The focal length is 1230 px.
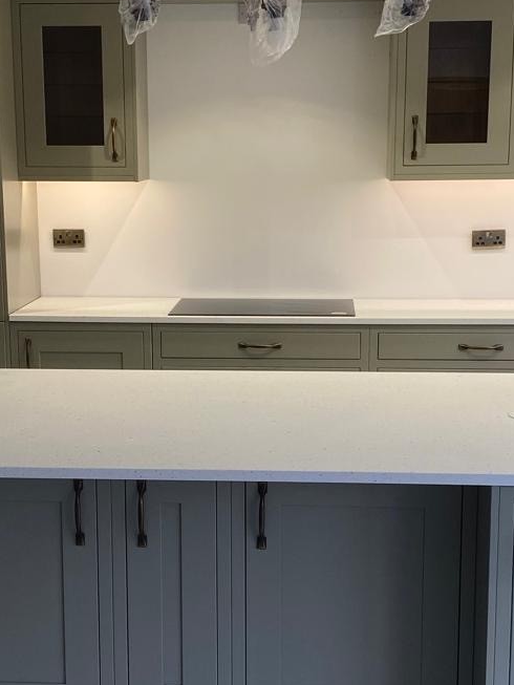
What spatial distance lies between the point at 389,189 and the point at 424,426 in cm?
263

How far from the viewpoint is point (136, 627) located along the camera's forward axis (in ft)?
9.48

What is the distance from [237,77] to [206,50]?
0.57 feet

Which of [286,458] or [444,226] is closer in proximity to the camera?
[286,458]

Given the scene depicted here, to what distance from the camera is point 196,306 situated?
17.3 ft

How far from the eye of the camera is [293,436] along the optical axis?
9.22 ft

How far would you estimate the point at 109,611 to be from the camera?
2892 mm

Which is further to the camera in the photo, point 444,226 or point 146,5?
point 444,226

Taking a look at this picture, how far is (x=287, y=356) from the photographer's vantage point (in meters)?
4.95

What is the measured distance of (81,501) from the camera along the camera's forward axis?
2.85 meters

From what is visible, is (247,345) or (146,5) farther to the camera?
(247,345)

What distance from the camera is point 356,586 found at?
2.86 metres

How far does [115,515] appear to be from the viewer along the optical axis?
2868 mm

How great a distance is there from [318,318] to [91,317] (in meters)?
0.92

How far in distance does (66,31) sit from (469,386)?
2560mm

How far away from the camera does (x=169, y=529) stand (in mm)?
2862

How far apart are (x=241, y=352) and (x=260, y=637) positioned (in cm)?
219

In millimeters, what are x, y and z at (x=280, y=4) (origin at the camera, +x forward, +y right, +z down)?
(3313, 62, -894)

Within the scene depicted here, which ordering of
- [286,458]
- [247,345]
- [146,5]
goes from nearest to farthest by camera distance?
[286,458] → [146,5] → [247,345]

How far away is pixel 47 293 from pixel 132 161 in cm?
80

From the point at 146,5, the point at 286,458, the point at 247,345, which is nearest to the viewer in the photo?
the point at 286,458

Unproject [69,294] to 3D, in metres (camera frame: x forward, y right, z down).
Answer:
(5.55, -0.84, -0.21)

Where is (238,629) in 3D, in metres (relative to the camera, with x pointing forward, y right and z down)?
(2.87, -0.04, 0.68)
